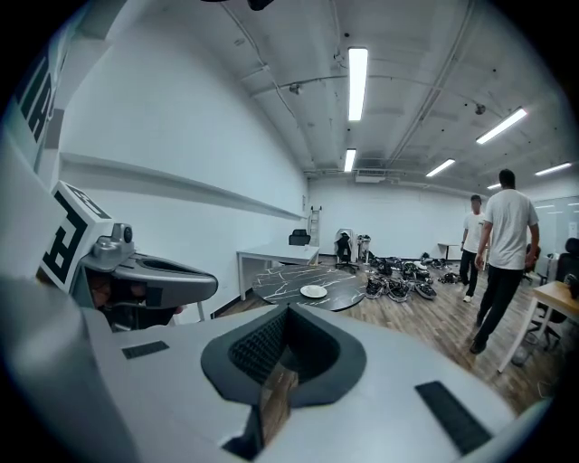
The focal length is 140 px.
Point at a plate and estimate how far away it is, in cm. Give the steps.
Position in the image: (314, 291)
Edges: (300, 292), (327, 292)
Apparent size = 327 - 300 = 27 px
True size ≈ 15.3 cm
Distance from the camera = focal length · true size / apparent size = 140 · 15.3 / 27 = 79.3 cm
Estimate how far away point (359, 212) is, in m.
4.588
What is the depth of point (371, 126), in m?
2.332
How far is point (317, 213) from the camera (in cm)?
510.0
